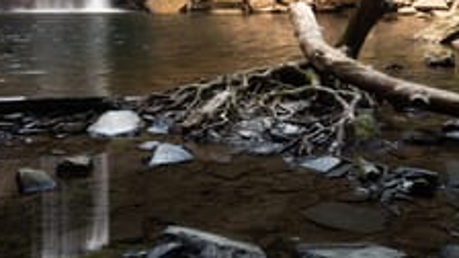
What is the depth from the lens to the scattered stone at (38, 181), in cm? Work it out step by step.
Opposite edges: (15, 182), (56, 182)
Real span across the line of sight ≈ 29.6 cm
Span in pixels = 56 − 15 = 41 px
Focal length ≈ 650 px
Distance from the camera = focal length × real span / span in pixels = 650 × 29.6 / 41 = 469.3 cm
